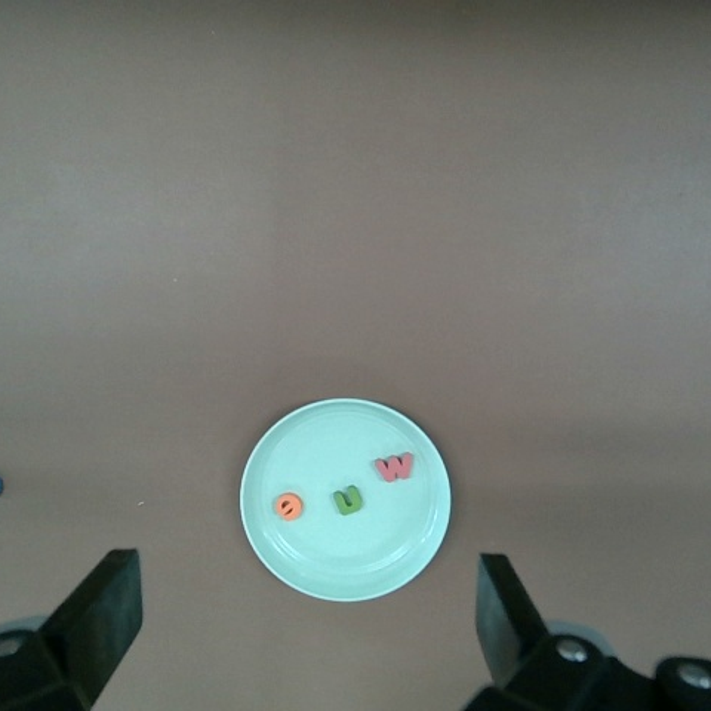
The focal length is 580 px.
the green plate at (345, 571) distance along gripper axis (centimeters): 37.9
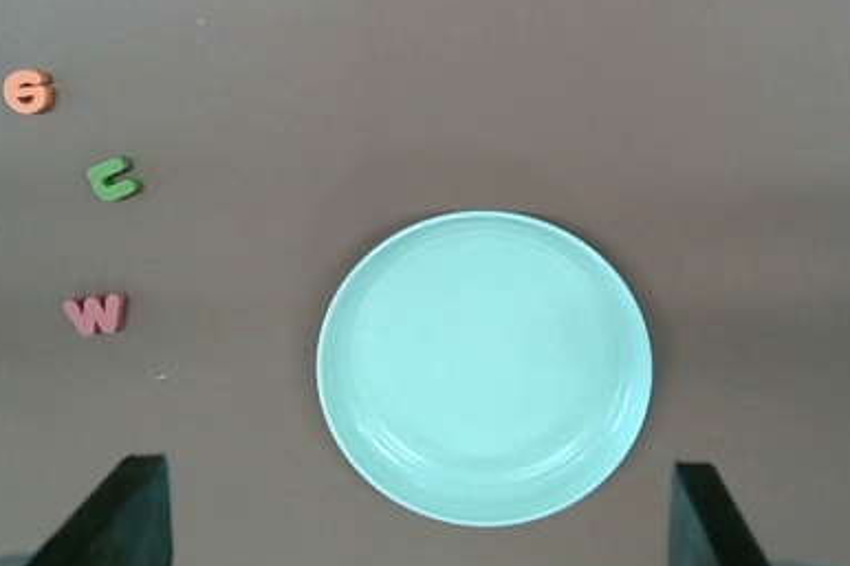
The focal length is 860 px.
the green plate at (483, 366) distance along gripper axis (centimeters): 34.8
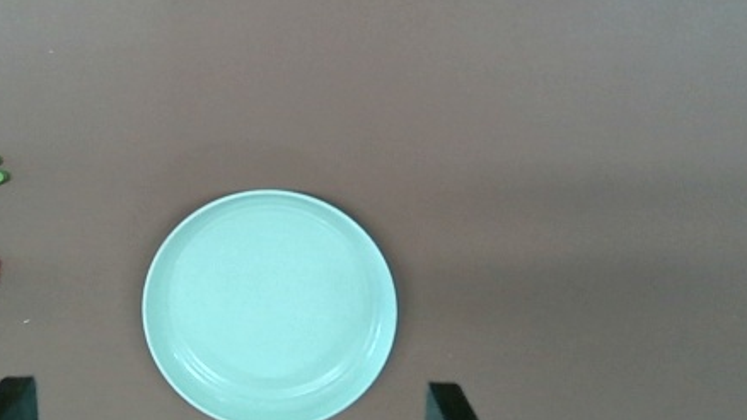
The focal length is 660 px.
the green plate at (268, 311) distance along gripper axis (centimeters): 35.9
